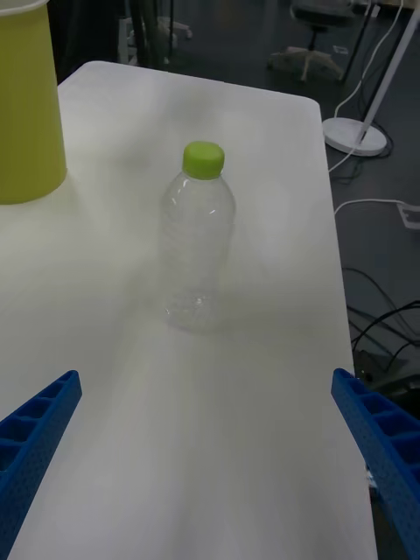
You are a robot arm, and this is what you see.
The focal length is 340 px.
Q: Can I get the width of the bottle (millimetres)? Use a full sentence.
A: The real width of the bottle is roughly 62 mm.
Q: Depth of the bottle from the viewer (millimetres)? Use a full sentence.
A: The depth of the bottle is 289 mm.
